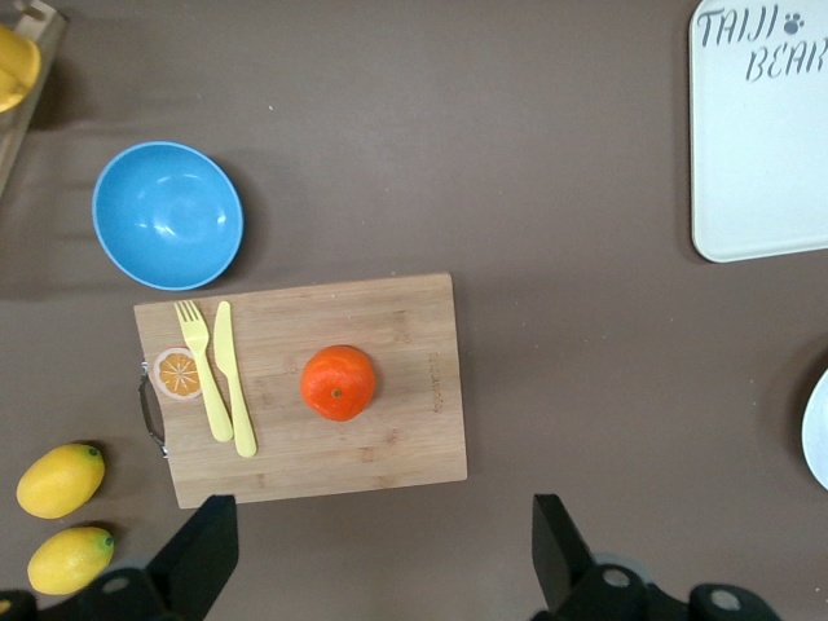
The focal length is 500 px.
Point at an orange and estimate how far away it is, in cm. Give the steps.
Pixel: (338, 382)
Edge pixels: (313, 408), (366, 355)
Size in the image = sqrt((366 - 313)**2 + (408 - 355)**2) = 75 px
Actual size ~ 7.2 cm
Distance = focal length * actual size / size in the image = 500 * 7.2 / 75 = 48.0 cm
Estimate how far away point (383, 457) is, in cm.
55.2
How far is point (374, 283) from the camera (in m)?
0.512
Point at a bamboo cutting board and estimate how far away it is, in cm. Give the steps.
Pixel: (406, 440)
Edge pixels: (161, 405), (458, 376)
Size in the image = sqrt((458 - 161)**2 + (405 - 376)**2) = 298 px
Actual size ~ 31.7 cm
Distance = focal length * actual size / size in the image = 500 * 31.7 / 298 = 53.2 cm
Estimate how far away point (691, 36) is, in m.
0.488
